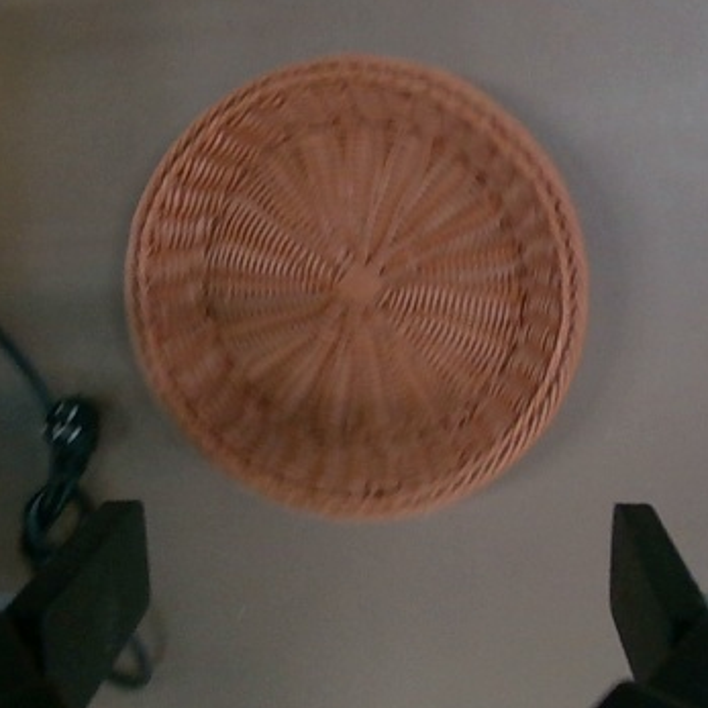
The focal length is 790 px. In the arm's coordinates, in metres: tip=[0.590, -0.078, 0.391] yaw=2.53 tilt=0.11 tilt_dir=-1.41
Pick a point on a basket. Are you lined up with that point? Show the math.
Basket: at (358, 284)
Spot straight below the gripper: (467, 293)
Gap right in the image ≈ -0.074 m
Gap up in the image ≈ 0.005 m
Image right, in the arm's axes = (cos(yaw), sin(yaw)) = (cos(2.53), sin(2.53)) = (-0.819, 0.574)
Image up, in the arm's axes = (-sin(yaw), cos(yaw)) = (-0.574, -0.819)
Move = gap right · image right + gap up · image up = -0.074 · (-0.819, 0.574) + 0.005 · (-0.574, -0.819) = (0.058, -0.047) m
Target = tip + move = (0.590, -0.078) + (0.058, -0.047) = (0.648, -0.125) m
Distance to move = √(0.058² + (-0.047)²) = 0.075 m
Lined up (within 0.02 m)? 0.075 ≥ 0.02, so no
